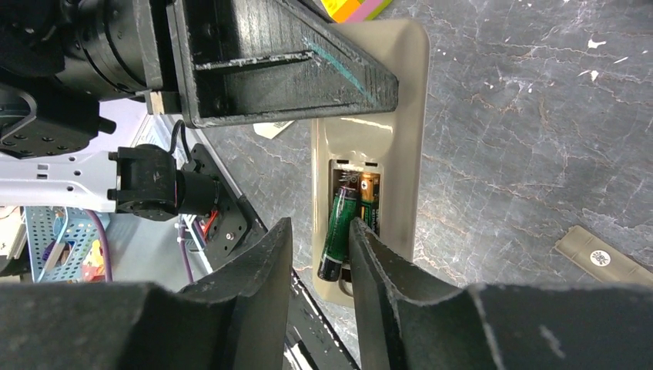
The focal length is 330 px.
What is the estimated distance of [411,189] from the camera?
5.46 inches

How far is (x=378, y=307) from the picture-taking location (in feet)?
0.26

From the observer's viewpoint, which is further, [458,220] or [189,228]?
[189,228]

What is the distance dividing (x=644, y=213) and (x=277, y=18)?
0.891 feet

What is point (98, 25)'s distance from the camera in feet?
0.52

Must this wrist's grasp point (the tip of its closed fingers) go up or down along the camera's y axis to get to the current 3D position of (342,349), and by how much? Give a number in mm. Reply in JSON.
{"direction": "down", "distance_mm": 157}

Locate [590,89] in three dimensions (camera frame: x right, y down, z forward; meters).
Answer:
(0.205, -0.074, 0.255)

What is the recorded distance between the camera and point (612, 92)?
246mm

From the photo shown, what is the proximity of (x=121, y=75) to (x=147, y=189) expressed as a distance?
9.97 inches

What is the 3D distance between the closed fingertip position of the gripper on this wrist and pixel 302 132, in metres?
0.29

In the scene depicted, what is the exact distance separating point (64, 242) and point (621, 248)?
0.86m

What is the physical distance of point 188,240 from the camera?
543 millimetres

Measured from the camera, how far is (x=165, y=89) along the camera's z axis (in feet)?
0.45

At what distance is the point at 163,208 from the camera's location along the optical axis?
41.5cm

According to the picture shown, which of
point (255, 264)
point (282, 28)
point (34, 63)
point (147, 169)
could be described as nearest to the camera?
point (255, 264)

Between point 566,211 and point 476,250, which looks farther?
point 476,250

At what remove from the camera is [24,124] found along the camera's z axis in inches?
7.71

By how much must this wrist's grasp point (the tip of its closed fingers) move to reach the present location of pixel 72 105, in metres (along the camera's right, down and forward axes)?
(-0.159, -0.068, 0.060)

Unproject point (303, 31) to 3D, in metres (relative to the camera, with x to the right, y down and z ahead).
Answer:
(-0.008, -0.058, 0.126)

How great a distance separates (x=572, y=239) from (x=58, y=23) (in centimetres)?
35.3

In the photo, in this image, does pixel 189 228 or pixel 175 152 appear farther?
pixel 175 152

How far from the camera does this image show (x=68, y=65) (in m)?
0.18

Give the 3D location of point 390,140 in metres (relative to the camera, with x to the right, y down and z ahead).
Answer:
(0.026, -0.018, 0.132)

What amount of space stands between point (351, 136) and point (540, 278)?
0.22m

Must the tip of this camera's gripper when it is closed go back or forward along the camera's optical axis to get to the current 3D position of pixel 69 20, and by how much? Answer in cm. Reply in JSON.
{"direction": "forward", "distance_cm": 2.2}

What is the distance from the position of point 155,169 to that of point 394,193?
1.183 ft

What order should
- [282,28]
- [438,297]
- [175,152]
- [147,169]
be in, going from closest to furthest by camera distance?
[438,297], [282,28], [147,169], [175,152]
